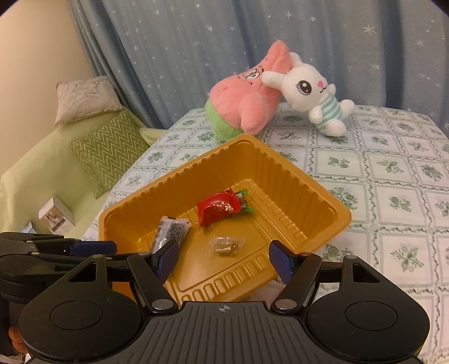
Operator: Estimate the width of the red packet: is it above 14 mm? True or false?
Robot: true
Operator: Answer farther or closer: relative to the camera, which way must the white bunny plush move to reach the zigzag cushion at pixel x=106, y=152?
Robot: farther
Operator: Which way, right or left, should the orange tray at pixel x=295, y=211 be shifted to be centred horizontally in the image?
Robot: left
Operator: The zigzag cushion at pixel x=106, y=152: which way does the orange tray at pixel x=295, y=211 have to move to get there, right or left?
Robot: left
